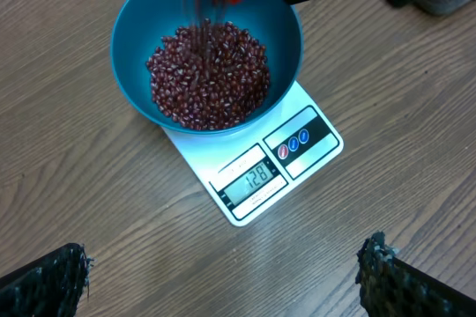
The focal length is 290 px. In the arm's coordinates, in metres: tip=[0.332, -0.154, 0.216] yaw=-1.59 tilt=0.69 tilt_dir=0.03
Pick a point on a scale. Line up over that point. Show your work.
Scale: at (251, 163)
Going straight down, the gripper lands at: (231, 236)
Offset right in the image ≈ 0.022 m
Offset up in the image ≈ 0.077 m
Image right, in the arm's axes = (cos(yaw), sin(yaw)) = (cos(-1.59), sin(-1.59)) = (-0.019, -1.000)
Image up, in the arm's axes = (-sin(yaw), cos(yaw)) = (1.000, -0.019)
Move = offset right × image right + offset up × image up = 0.022 × (-0.019, -1.000) + 0.077 × (1.000, -0.019) = (0.077, -0.023) m
Goal = tip + move = (0.332, -0.154) + (0.077, -0.023) = (0.409, -0.177) m
Length of the move = √(0.077² + (-0.023)²) = 0.080 m
Lined up to begin with (within 0.02 m)? 0.080 ≥ 0.02, so no
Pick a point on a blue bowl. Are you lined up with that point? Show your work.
Blue bowl: at (149, 20)
Going straight down, the gripper lands at: (231, 236)
Offset right in the image ≈ -0.082 m
Offset up in the image ≈ 0.208 m
Image right, in the arm's axes = (cos(yaw), sin(yaw)) = (cos(-1.59), sin(-1.59)) = (-0.019, -1.000)
Image up, in the arm's axes = (-sin(yaw), cos(yaw)) = (1.000, -0.019)
Move = offset right × image right + offset up × image up = -0.082 × (-0.019, -1.000) + 0.208 × (1.000, -0.019) = (0.210, 0.078) m
Goal = tip + move = (0.332, -0.154) + (0.210, 0.078) = (0.542, -0.076) m
Length of the move = √(0.210² + 0.078²) = 0.224 m
Lined up (within 0.02 m)? 0.224 ≥ 0.02, so no
